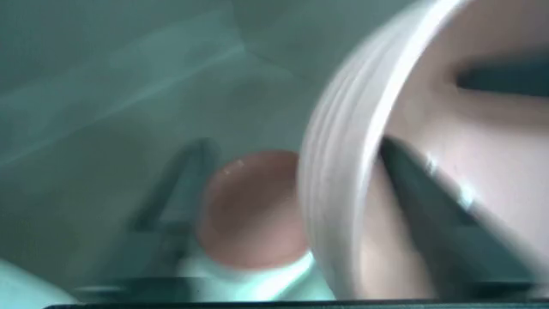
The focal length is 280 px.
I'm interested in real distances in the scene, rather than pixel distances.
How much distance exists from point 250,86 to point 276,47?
3.44 inches

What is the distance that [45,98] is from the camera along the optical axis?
50.1 cm

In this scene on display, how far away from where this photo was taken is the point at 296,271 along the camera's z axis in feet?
0.901

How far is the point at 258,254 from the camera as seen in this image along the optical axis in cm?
27.9

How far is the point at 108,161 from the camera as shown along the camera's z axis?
1.378ft

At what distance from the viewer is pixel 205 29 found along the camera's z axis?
0.615 meters

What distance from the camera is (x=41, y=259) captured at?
31.2cm

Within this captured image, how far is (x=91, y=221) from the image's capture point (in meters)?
0.342

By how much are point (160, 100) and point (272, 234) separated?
369 mm

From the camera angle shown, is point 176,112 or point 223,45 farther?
point 223,45

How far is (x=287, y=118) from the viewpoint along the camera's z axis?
1.476 feet

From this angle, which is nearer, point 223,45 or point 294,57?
point 294,57

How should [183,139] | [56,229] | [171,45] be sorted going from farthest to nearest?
[171,45] → [183,139] → [56,229]

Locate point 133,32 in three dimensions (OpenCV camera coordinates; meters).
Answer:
(-0.264, -0.237, 0.530)

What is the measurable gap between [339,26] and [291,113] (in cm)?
14.7

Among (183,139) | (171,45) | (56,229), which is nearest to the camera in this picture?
(56,229)

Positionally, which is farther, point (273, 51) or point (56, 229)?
point (273, 51)

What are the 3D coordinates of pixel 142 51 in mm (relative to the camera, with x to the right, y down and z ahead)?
(-260, -210, 560)

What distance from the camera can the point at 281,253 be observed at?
11.04 inches

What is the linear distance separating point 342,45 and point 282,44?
155 mm

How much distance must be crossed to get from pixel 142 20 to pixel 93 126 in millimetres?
220

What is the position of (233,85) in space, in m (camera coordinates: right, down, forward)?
(-0.076, -0.139, 0.544)

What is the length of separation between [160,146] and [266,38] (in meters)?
0.290
